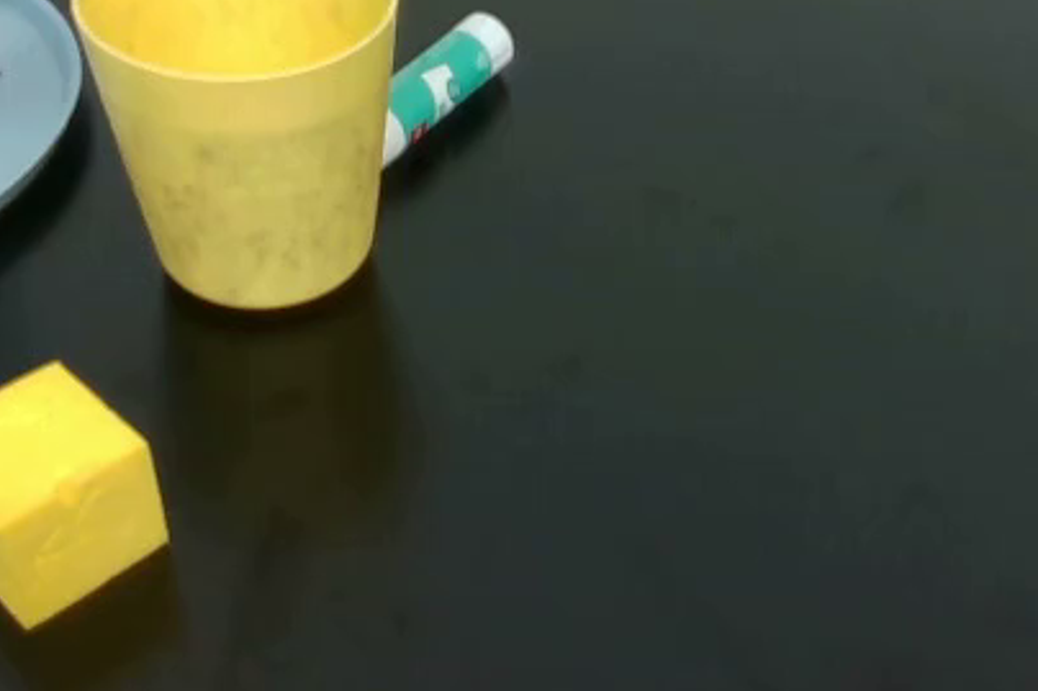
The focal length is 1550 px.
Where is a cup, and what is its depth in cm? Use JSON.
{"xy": [240, 106], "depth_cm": 35.5}
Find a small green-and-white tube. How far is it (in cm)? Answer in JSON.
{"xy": [445, 83], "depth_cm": 46.9}
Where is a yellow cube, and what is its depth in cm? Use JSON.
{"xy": [42, 491], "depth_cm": 31.5}
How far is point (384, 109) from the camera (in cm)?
39.9
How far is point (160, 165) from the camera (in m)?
0.37
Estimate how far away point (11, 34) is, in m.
0.49
